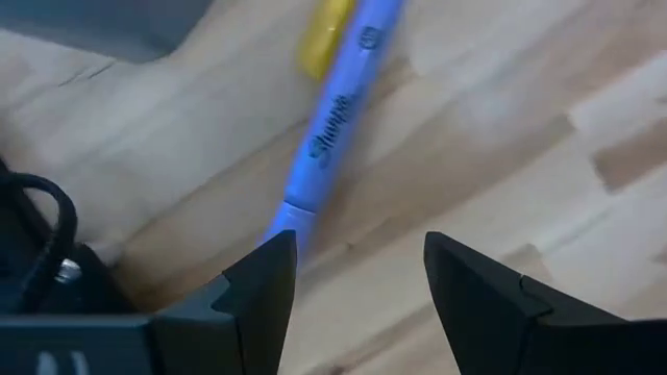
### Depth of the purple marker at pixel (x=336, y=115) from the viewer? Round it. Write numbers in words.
thirteen centimetres

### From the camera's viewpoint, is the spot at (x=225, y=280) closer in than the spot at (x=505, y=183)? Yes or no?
yes

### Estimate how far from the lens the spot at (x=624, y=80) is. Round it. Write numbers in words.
fourteen centimetres

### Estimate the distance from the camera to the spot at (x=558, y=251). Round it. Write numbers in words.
fifteen centimetres

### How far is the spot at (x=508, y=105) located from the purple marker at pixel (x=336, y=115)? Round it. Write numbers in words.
eight centimetres

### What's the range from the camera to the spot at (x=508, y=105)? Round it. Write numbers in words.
fourteen centimetres

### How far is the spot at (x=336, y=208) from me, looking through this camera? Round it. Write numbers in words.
fifteen centimetres

